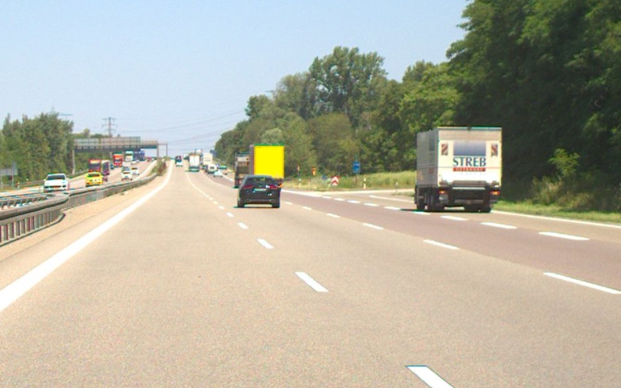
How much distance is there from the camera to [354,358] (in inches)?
766

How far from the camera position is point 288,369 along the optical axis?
18.2m

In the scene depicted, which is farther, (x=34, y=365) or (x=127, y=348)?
(x=127, y=348)

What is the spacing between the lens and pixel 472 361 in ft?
63.3

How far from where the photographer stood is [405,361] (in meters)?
19.2

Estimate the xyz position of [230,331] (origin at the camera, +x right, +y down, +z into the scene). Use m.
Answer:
(-0.76, 1.30, 22.58)

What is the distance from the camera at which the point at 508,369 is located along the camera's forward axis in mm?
18491

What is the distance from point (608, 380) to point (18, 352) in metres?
4.92

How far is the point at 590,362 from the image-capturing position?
1948cm

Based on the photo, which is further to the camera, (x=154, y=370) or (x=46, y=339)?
(x=46, y=339)

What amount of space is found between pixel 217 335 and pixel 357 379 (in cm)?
448

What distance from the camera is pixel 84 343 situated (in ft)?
67.9

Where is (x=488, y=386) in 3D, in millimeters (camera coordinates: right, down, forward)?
(1268, 1364, 17014)

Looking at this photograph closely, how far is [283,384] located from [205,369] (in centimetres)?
126

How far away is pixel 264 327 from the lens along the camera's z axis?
75.9 ft

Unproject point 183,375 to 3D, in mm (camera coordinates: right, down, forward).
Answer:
(-951, 1345, 17780)

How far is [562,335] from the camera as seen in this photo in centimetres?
2251

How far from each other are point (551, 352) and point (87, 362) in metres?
4.15

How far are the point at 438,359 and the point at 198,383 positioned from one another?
3.06 meters

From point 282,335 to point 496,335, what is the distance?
80.6 inches

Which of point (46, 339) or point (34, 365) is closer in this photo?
point (34, 365)
